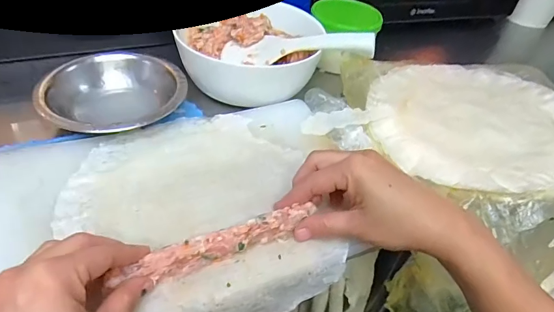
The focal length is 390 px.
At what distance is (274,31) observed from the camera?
0.503 meters

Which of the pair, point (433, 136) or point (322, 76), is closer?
point (433, 136)

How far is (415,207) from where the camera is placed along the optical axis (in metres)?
0.285

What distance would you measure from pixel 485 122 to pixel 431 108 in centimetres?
6.1

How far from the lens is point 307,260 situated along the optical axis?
31.1cm

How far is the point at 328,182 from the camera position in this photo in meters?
0.311

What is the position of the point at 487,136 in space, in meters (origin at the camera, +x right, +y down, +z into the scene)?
(0.234, -0.021, 0.429)

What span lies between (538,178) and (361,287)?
0.722ft

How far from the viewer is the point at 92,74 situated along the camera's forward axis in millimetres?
436

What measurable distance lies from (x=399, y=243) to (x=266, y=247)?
4.13 inches

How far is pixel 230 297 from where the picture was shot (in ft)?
0.935

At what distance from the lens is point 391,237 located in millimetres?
289

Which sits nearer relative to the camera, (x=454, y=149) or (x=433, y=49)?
(x=454, y=149)

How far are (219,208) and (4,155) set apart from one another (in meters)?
0.205

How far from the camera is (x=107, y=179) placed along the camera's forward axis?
0.351 meters

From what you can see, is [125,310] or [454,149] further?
[454,149]

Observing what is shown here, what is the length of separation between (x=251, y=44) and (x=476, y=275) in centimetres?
36.9

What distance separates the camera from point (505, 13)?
748mm

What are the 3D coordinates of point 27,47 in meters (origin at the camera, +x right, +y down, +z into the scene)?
(-0.365, -0.158, 0.563)

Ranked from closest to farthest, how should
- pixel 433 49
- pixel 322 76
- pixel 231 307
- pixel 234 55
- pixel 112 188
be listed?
pixel 231 307
pixel 112 188
pixel 234 55
pixel 322 76
pixel 433 49

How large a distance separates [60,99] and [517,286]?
449 millimetres

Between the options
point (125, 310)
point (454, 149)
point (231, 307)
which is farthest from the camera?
point (454, 149)

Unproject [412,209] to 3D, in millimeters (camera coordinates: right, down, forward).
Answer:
(100, 39, 283)
